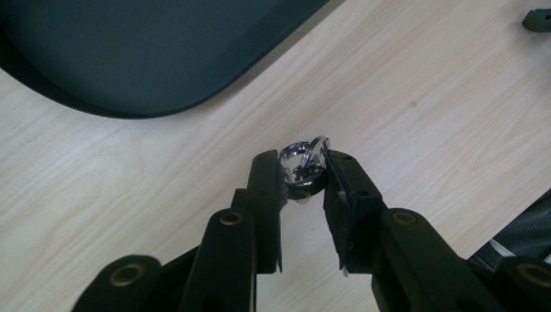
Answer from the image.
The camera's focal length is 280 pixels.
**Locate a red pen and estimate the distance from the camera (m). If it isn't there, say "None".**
None

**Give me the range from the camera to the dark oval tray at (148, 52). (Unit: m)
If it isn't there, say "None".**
0.171

